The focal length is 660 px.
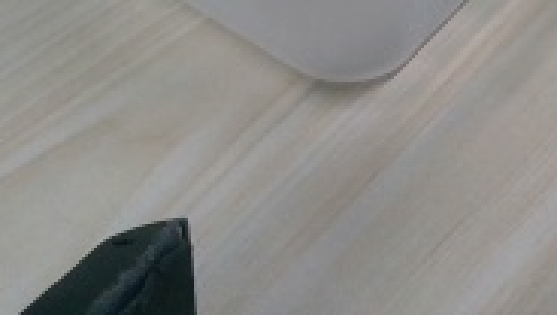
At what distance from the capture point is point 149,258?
3.32 inches

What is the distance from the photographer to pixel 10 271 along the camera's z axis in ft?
0.559

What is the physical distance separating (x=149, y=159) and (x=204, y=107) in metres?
0.021

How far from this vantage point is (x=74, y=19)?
21.7 cm

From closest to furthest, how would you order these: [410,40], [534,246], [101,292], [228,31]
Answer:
[101,292]
[534,246]
[410,40]
[228,31]

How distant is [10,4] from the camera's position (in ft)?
0.735

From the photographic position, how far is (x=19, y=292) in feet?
0.548

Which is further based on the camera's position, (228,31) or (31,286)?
(228,31)

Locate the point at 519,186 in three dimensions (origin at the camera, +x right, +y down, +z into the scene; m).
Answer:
(0.064, 0.007, 0.167)

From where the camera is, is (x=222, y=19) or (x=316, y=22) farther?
(x=222, y=19)

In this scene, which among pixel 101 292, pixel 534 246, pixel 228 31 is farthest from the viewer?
pixel 228 31

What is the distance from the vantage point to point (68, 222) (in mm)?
177

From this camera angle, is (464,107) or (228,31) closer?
(464,107)

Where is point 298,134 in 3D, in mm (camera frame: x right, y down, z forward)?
(6, -6, 184)

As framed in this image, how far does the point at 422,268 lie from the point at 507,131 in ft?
0.160

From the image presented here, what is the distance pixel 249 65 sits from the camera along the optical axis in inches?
7.88

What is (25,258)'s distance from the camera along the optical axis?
0.172 metres

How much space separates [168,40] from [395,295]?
0.105m

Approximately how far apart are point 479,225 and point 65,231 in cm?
10.5

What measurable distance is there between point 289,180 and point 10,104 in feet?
0.272

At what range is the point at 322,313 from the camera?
154 mm

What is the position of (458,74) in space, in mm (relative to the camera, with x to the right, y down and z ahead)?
(53, -25, 190)

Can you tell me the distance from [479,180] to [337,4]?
5.9cm
